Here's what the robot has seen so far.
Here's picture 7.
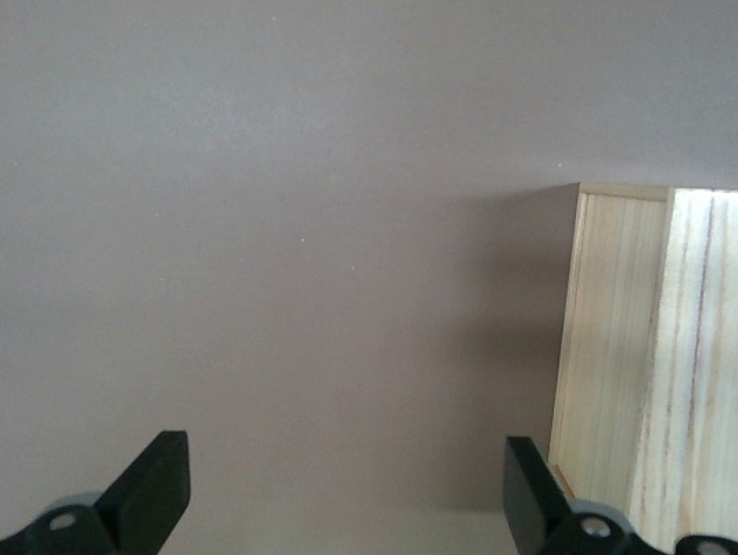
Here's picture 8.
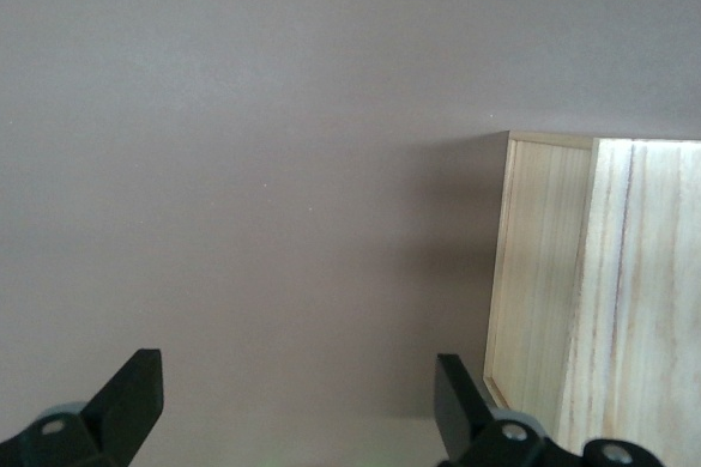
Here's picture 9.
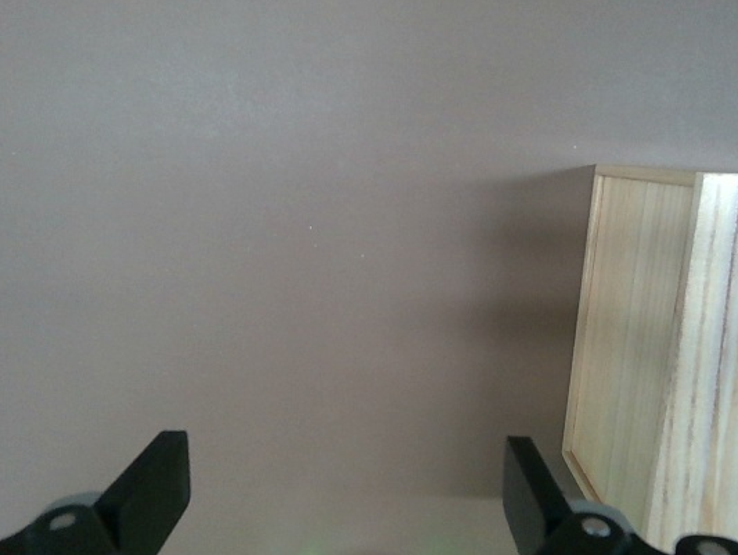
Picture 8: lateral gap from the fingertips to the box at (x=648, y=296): 29 centimeters right.
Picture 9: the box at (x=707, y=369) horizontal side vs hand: Right.
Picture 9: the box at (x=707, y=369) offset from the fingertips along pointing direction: 23 centimeters.
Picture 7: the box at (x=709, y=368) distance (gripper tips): 36 centimeters.
